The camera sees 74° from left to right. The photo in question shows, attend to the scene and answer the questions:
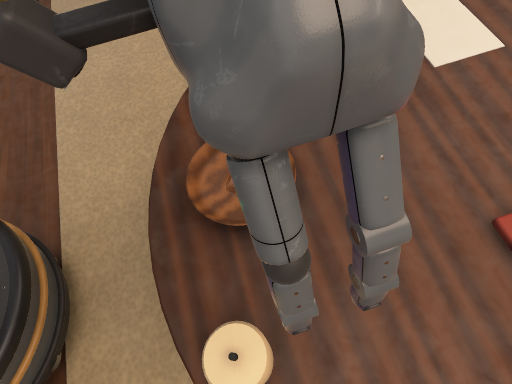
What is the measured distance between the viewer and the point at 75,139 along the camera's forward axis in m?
1.253

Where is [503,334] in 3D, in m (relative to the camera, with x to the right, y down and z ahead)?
(0.331, 0.190, 0.452)

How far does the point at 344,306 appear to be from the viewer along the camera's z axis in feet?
1.586

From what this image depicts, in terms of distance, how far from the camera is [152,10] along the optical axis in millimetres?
101

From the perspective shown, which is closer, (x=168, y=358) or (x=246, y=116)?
(x=246, y=116)

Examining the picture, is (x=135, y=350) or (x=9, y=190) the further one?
(x=9, y=190)

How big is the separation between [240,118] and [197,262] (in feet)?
1.515

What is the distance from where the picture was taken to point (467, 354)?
1.458 feet

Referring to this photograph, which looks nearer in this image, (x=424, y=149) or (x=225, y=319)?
(x=225, y=319)

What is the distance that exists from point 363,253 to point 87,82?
59.85 inches

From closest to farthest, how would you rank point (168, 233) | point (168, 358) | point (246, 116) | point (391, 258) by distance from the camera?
1. point (246, 116)
2. point (391, 258)
3. point (168, 233)
4. point (168, 358)

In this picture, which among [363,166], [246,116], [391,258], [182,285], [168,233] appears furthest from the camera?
[168,233]

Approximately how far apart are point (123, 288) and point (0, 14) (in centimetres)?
99.5

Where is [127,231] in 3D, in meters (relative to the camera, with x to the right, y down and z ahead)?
(-0.404, 0.124, 1.063)

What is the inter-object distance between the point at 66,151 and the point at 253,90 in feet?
4.392

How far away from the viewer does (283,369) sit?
45.2cm

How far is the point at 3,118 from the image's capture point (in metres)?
1.355

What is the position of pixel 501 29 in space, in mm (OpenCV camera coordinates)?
(521, -345, 718)

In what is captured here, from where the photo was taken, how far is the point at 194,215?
56.8 centimetres

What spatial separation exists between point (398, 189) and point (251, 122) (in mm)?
74

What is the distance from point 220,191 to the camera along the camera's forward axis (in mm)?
579

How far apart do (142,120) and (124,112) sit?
89 mm

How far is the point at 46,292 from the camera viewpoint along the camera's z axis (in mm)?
833
